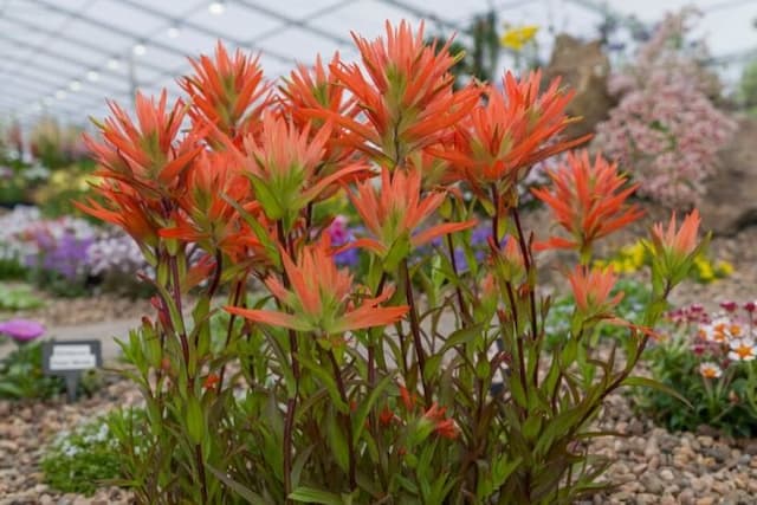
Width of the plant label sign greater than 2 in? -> Yep
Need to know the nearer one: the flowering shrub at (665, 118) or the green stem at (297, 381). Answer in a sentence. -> That's the green stem.
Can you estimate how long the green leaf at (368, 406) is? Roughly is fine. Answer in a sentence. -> I'd guess 2 in.
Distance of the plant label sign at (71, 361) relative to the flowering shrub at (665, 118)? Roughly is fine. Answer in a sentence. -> It comes to 71 in.
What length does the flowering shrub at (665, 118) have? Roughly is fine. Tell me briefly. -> Looks like 20 in.
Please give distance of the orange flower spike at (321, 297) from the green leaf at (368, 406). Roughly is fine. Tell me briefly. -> ~4 in
